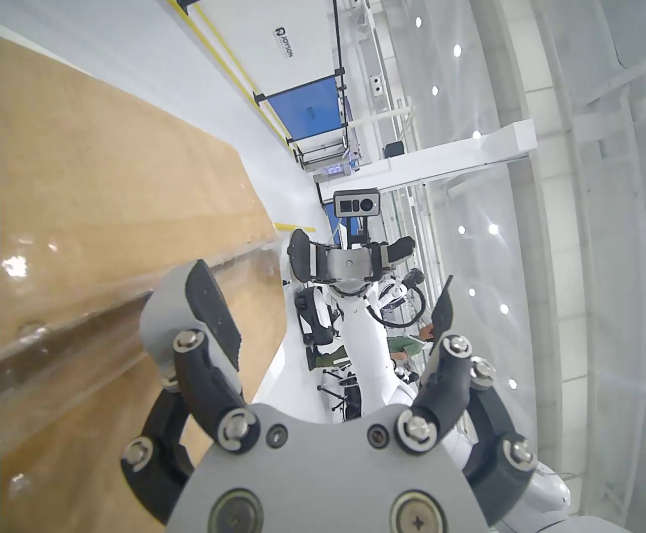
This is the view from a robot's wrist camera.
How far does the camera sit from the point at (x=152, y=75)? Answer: 1.3m
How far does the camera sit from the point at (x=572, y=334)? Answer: 3.9m
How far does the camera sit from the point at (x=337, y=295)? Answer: 0.4m
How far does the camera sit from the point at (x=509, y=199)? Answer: 4.7m
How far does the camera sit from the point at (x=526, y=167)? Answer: 4.3m
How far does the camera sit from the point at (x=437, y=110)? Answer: 5.4m
